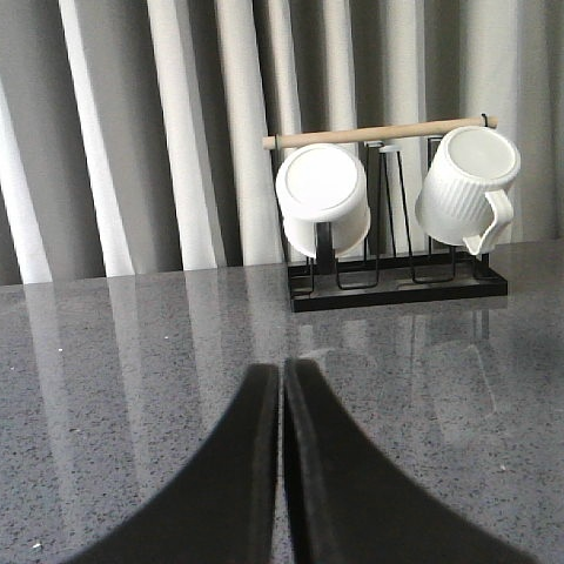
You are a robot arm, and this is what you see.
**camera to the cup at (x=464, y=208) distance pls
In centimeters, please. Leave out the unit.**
54.4

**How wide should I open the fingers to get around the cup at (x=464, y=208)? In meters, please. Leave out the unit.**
0.081

